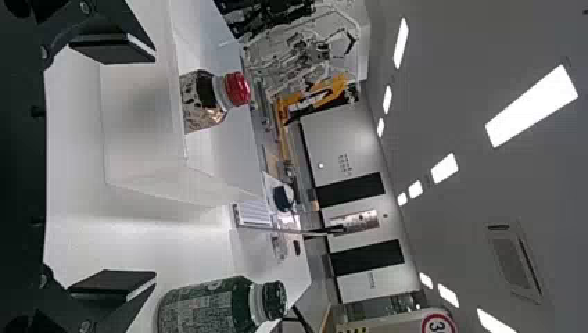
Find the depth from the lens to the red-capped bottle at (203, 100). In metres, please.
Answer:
0.351 m.
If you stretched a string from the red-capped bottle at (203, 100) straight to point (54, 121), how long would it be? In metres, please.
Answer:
0.143 m.
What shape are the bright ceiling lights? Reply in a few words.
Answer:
Long rectangles.
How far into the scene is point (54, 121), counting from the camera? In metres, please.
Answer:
0.250 m.
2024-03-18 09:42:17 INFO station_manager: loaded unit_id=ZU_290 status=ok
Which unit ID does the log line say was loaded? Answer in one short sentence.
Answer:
The loaded unit ID was ZU_290.
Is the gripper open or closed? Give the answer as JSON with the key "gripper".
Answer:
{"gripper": "open"}
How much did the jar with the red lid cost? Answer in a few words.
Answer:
Can't tell from the photo.
